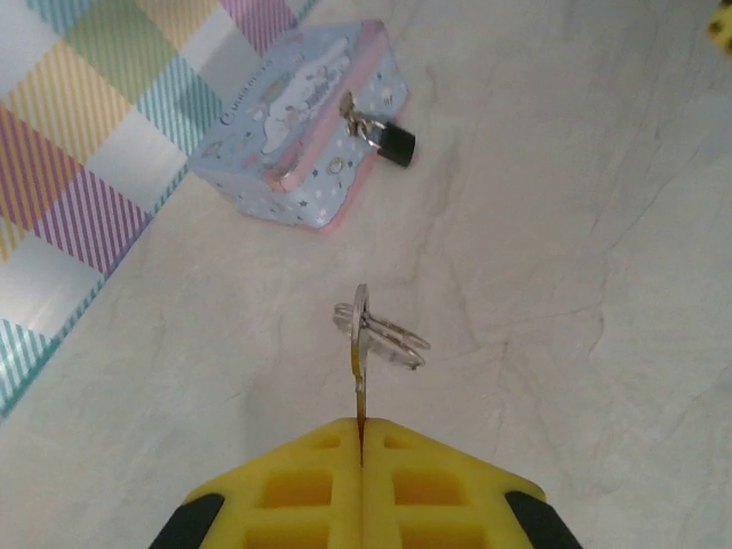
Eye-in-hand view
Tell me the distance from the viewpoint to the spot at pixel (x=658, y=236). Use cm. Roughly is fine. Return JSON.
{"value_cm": 26}
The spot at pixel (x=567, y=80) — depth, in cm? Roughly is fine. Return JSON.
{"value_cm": 35}
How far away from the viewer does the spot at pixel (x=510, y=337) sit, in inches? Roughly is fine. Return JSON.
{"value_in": 11}
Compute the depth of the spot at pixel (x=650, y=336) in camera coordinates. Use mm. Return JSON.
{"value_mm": 239}
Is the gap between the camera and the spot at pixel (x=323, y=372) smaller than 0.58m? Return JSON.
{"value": true}
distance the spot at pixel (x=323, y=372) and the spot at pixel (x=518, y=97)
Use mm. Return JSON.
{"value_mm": 269}
